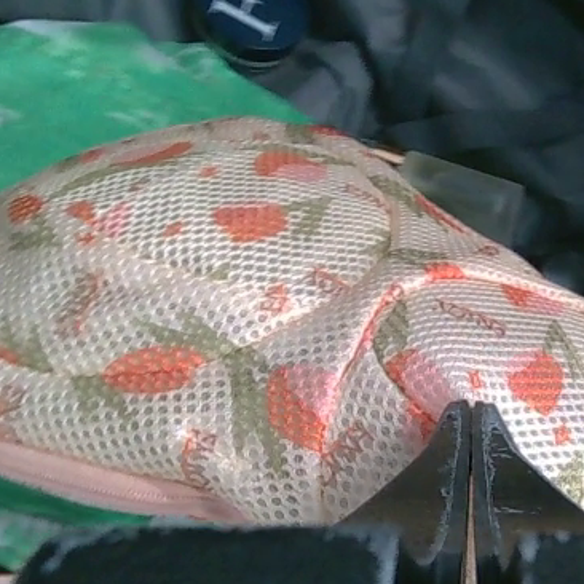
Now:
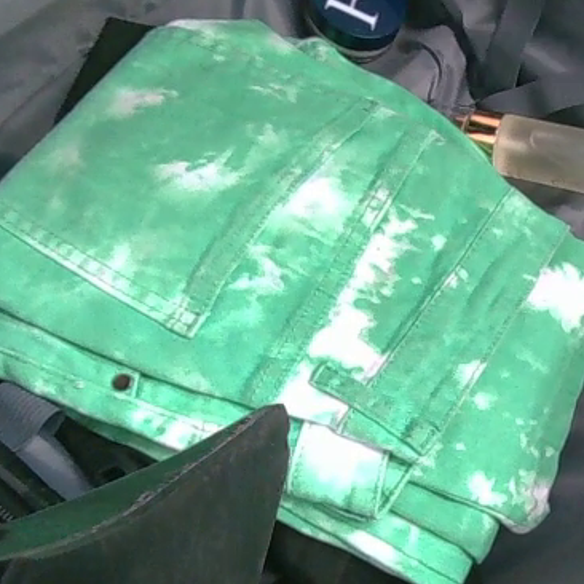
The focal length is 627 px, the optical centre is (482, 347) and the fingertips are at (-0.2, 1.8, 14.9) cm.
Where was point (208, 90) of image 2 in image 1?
[58, 113]
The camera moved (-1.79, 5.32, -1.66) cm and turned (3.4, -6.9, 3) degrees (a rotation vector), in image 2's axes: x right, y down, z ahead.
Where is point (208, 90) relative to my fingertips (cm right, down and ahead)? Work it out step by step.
In image 1: (58, 113)
Lens distortion: small
Corrected for the turn = (58, 113) rotated by (-3.4, 6.9, -3) degrees = (157, 188)
Disparity in y = 188 − 90 = 98 px
Pixels from centre = 188 − 347 = -159 px
Depth = (focal length × move down − pixels from centre × move ahead) ÷ disparity = (627 × 5.32 − (-159) × (-1.66)) ÷ 98 = (3335.64 − 263.94) ÷ 98 = 3071.7 ÷ 98 = 31.3 cm
Right of the camera ≈ -13.9 cm
Down from the camera ≈ -13.1 cm
Offset = (right, down, depth) − fingertips = (-13.9, -13.1, 31.3) − (-0.2, 1.8, 14.9) = (-13.7, -14.9, 16.4) cm
Is that point where the fingertips would close? no
